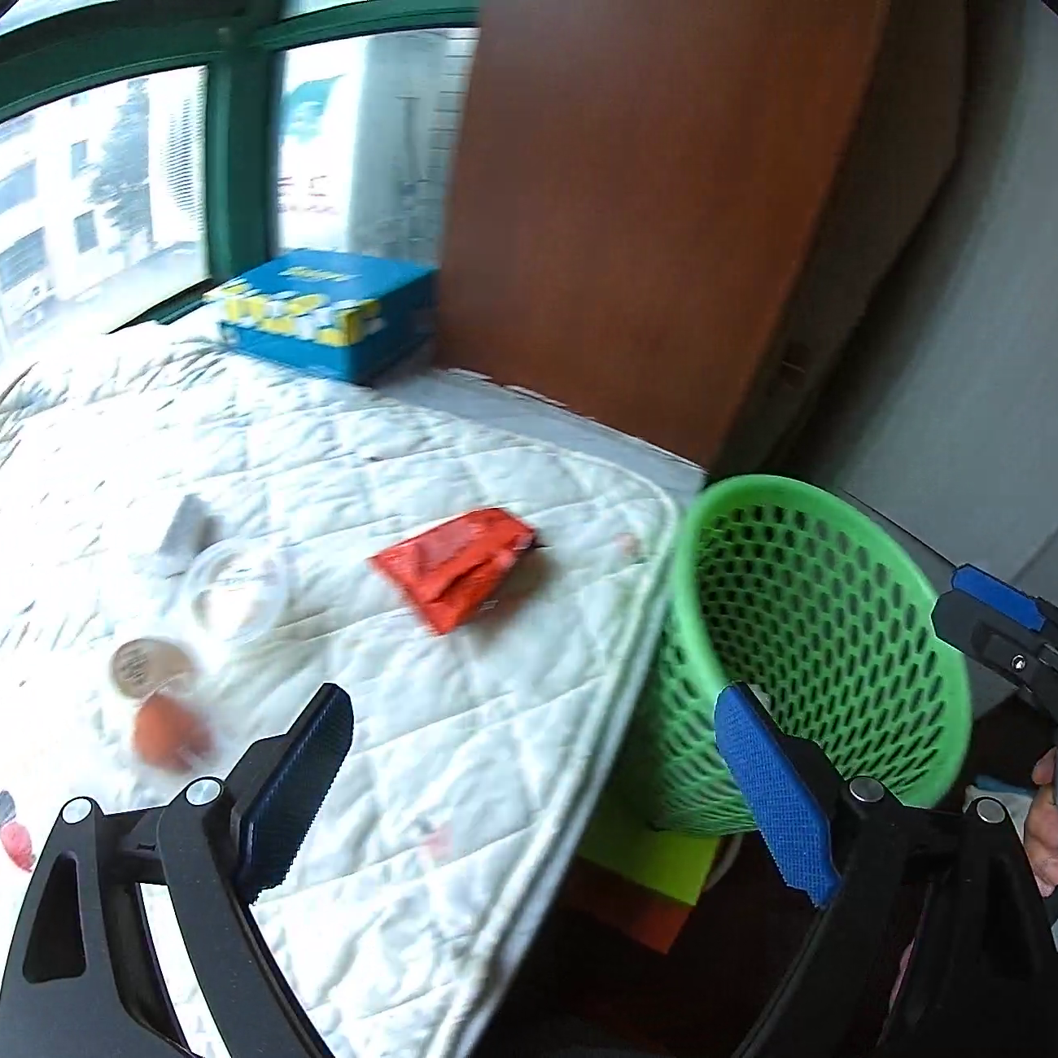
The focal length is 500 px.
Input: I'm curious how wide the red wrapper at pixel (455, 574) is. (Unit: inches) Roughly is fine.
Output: 3
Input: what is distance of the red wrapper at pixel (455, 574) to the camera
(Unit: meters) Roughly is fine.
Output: 0.29
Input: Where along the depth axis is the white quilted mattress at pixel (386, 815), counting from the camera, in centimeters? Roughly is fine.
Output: 22
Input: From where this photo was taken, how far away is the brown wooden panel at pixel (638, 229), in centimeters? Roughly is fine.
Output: 32
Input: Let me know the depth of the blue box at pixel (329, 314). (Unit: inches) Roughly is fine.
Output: 15
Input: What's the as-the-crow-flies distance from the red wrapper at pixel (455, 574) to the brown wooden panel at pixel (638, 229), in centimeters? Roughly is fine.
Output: 29
